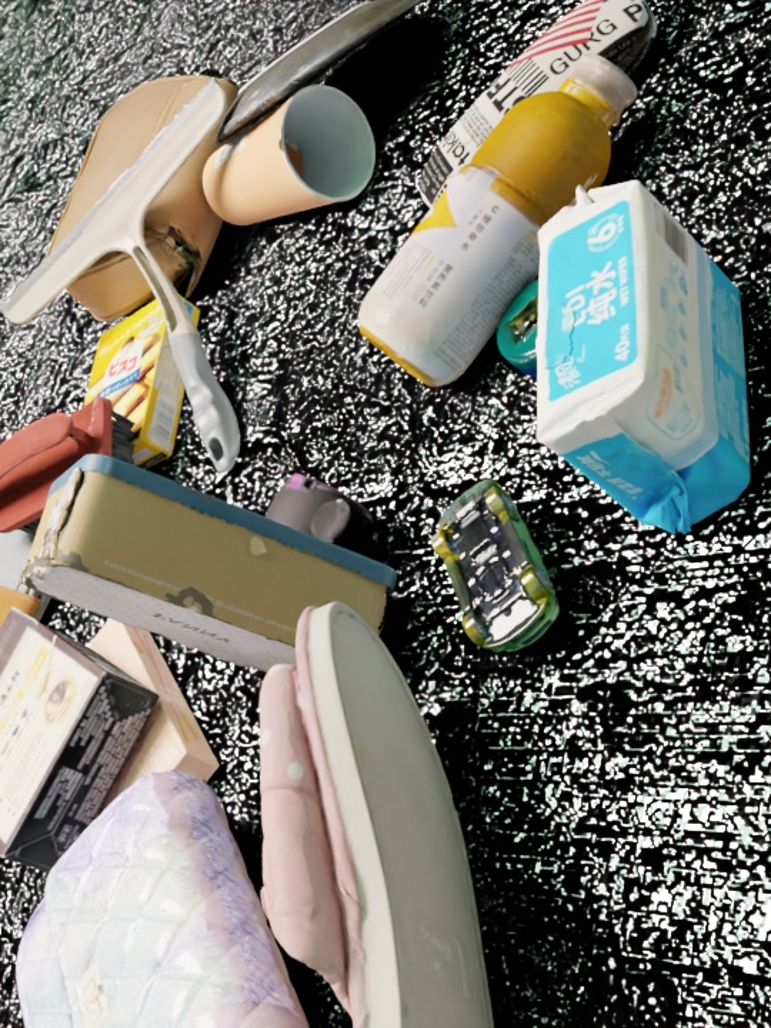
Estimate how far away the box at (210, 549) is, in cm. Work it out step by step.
Edge pixels: (44, 509), (376, 630)
True size ~ 17.3 cm
Size in the image = sqrt((376 - 44)**2 + (630 - 509)**2) = 353 px
Focal length ~ 1310 px
Distance = focal length * true size / size in the image = 1310 * 17.3 / 353 = 64.2 cm
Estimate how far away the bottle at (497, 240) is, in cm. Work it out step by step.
Edge pixels: (613, 63), (398, 365)
True size ~ 19.9 cm
Size in the image = sqrt((613 - 398)**2 + (365 - 63)**2) = 371 px
Distance = focal length * true size / size in the image = 1310 * 19.9 / 371 = 70.3 cm
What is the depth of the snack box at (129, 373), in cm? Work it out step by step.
Edge pixels: (122, 318), (160, 461)
True size ~ 10.9 cm
Size in the image = sqrt((160 - 122)**2 + (461 - 318)**2) = 148 px
Distance = focal length * true size / size in the image = 1310 * 10.9 / 148 = 96.5 cm
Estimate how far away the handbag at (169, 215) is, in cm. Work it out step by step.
Edge pixels: (137, 86), (137, 308)
True size ~ 17.5 cm
Size in the image = 308 - 86 = 222 px
Distance = focal length * true size / size in the image = 1310 * 17.5 / 222 = 103.3 cm
